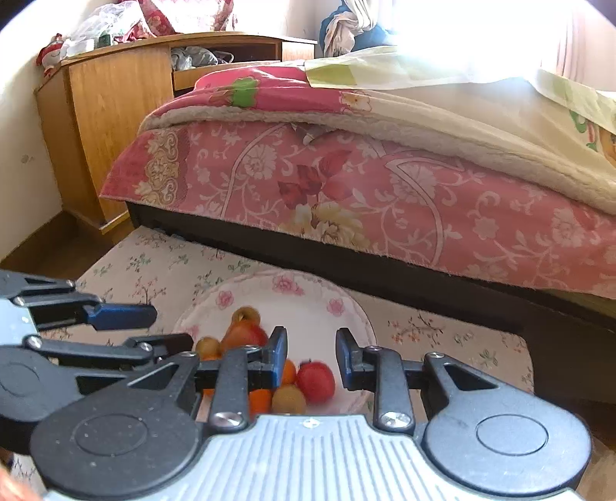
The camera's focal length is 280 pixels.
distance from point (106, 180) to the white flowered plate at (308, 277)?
Somewhere around 372 mm.
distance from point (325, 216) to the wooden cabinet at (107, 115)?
Somewhere around 721 mm.
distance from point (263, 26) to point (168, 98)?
Somewhere around 1445 mm.
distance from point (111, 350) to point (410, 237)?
Somewhere around 251 mm.
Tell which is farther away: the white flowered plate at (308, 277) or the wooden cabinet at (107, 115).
Farther: the wooden cabinet
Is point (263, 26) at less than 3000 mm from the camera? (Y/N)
Y
